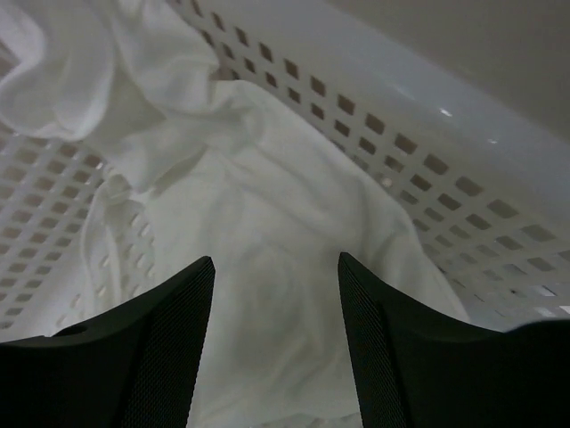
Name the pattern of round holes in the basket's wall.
The holes are roughly square, not round.

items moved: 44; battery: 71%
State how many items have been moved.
44 items

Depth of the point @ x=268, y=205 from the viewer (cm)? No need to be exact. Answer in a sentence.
The z-distance from the camera to the point @ x=268, y=205 is 19 centimeters.

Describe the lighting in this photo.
The scene is dimly lit, with the corners and bottom edge falling into darkness.

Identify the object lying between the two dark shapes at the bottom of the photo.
It is a piece of pale, soft-looking fabric.

